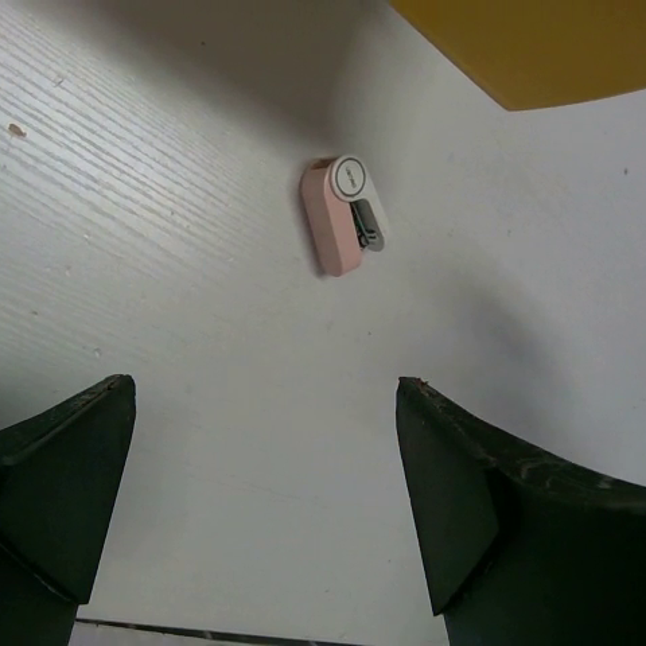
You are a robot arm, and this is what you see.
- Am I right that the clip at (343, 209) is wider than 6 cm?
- Nope.
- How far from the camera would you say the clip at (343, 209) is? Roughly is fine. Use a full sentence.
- The depth of the clip at (343, 209) is 30 cm.
